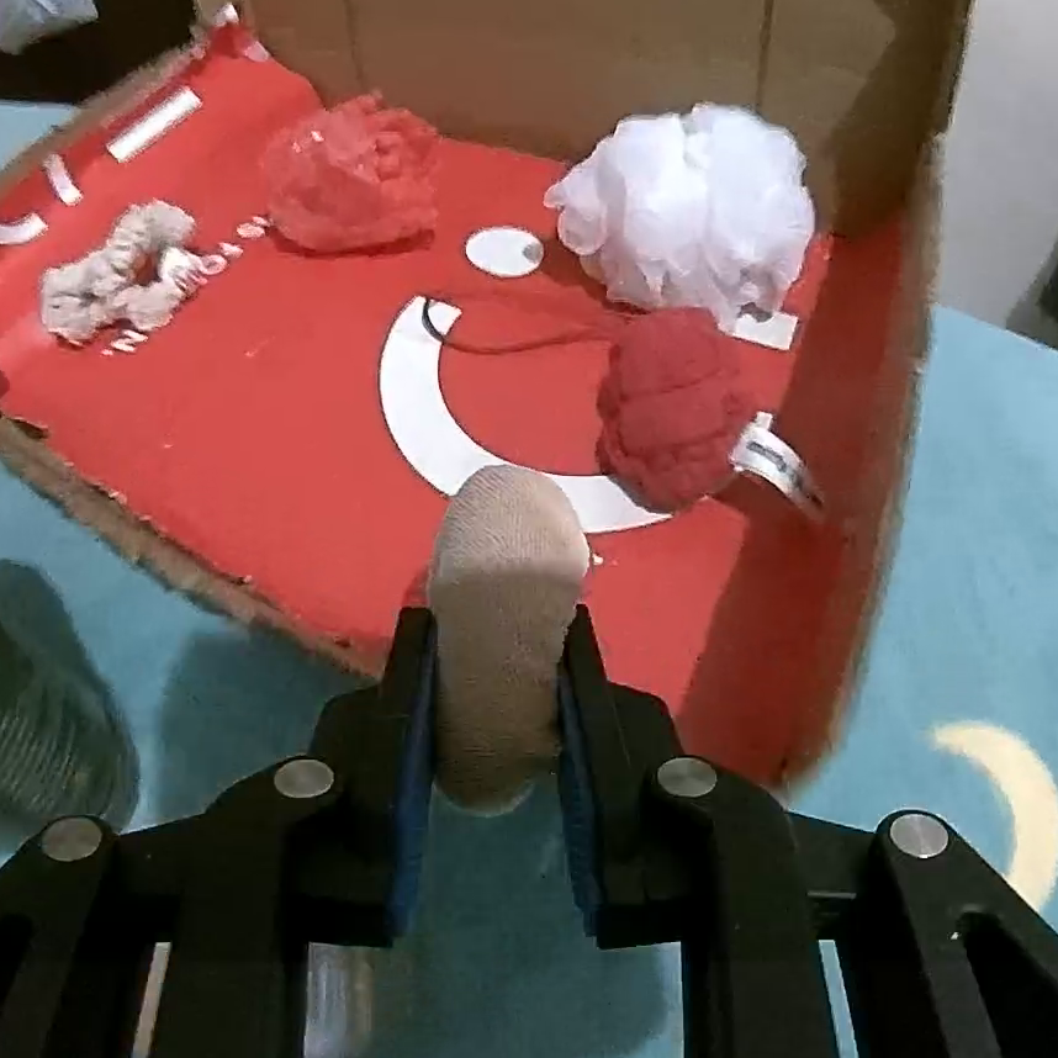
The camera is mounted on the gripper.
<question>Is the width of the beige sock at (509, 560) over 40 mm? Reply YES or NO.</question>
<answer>NO</answer>
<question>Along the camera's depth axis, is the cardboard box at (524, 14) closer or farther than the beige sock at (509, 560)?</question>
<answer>farther</answer>
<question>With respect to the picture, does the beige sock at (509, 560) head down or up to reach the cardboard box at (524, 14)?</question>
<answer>up</answer>
